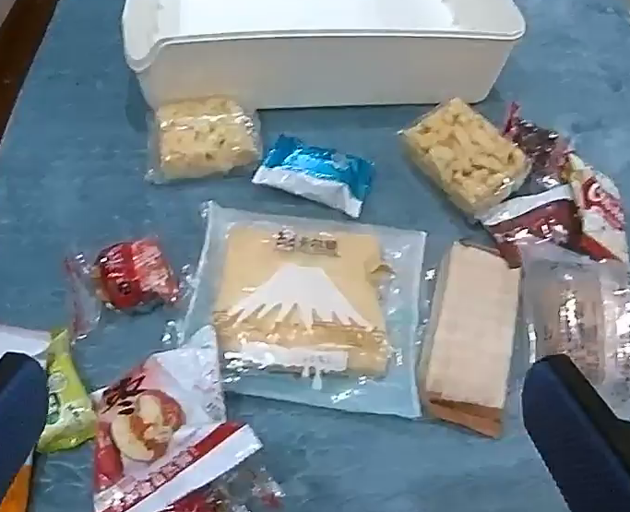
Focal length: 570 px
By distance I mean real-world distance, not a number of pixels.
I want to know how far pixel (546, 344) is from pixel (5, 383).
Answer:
Best guess: 328 mm.
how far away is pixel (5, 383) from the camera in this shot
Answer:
Approximately 89 mm.
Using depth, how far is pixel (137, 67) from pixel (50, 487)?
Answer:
Roughly 299 mm in a straight line.
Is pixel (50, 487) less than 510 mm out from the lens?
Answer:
Yes
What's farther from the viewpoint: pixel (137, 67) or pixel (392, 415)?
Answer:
Pixel (137, 67) is the more distant one.
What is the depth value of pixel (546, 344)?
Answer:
Its depth is about 343 mm.
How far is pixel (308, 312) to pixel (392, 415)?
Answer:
Close to 83 mm.
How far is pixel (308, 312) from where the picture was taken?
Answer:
Looks like 337 mm.
